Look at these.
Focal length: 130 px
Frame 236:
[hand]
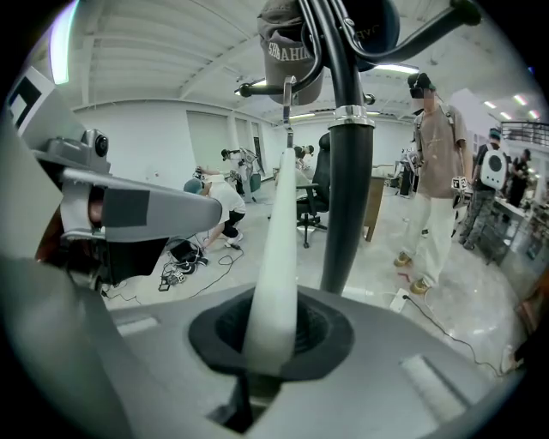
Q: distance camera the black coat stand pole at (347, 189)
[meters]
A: roughly 0.14 meters
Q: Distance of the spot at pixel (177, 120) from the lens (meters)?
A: roughly 2.07 meters
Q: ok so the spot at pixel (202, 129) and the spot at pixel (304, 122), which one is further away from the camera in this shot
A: the spot at pixel (304, 122)
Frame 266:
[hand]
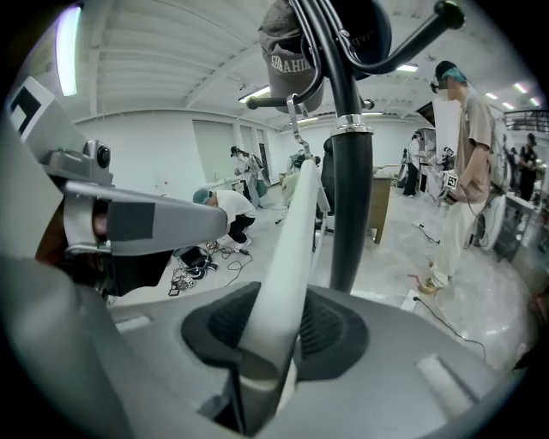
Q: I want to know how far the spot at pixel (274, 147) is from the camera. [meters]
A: roughly 5.20 meters
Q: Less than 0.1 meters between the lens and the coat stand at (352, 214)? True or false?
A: false
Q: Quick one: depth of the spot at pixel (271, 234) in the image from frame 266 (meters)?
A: roughly 2.01 meters
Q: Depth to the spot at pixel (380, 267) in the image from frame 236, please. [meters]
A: roughly 1.02 meters
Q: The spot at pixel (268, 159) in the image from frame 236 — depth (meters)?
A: roughly 5.17 meters
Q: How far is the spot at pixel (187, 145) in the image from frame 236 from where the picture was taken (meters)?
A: roughly 2.44 meters
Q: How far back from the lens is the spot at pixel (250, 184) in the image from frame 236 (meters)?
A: roughly 3.33 meters
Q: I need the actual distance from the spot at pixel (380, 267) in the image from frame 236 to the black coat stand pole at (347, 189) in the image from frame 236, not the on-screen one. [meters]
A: roughly 1.38 meters
